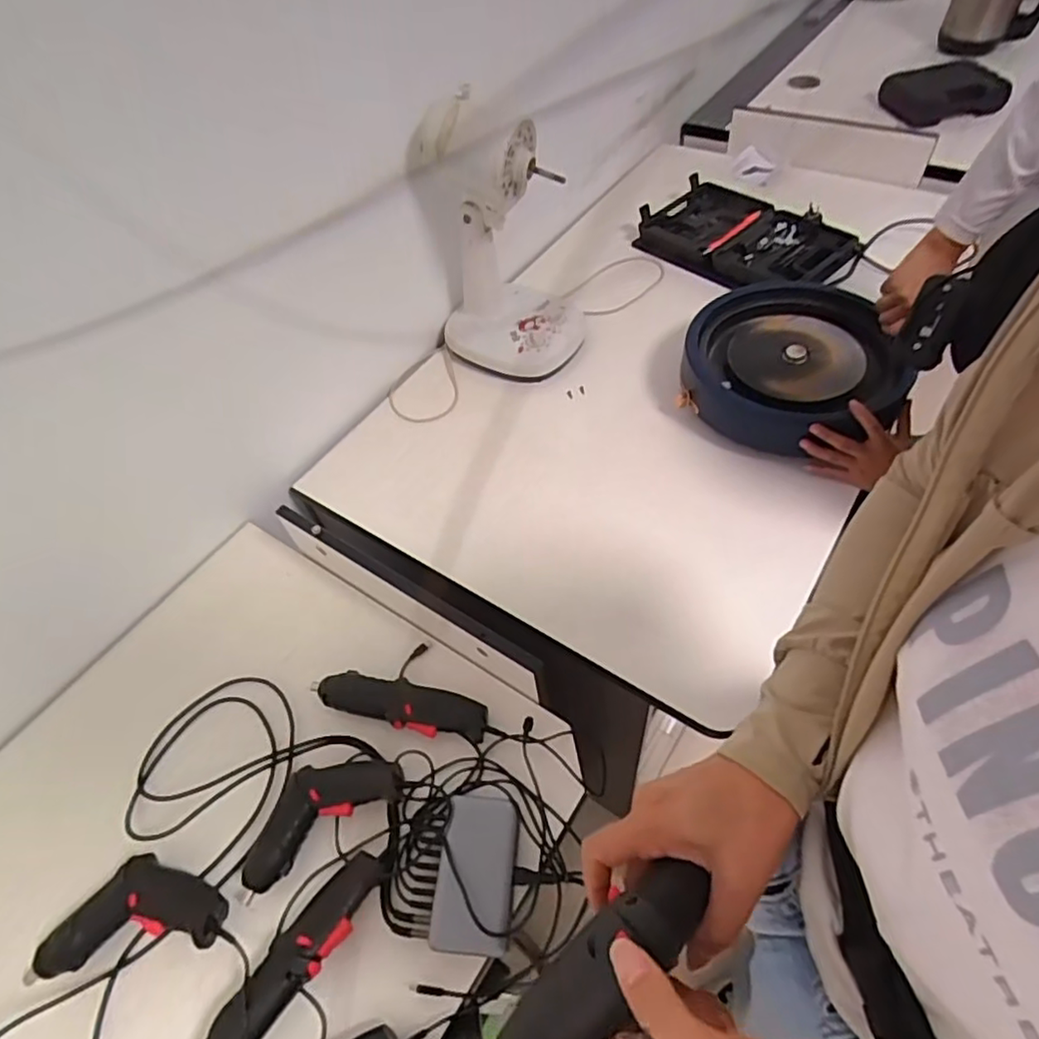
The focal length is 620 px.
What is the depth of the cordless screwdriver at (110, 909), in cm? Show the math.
Edges: (38, 946), (229, 909)
Real size parallel to the image plane ≈ 19.1 cm
Size in the image = √((229 - 38)² + (946 - 909)²) = 195 px
Distance = focal length · real size / size in the image = 620 · 19.1 / 195 = 60.7 cm
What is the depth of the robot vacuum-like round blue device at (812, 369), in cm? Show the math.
Edges: (679, 372), (916, 372)
Real size parallel to the image plane ≈ 34.1 cm
Size in the image = 916 - 679 = 237 px
Distance = focal length · real size / size in the image = 620 · 34.1 / 237 = 89.2 cm
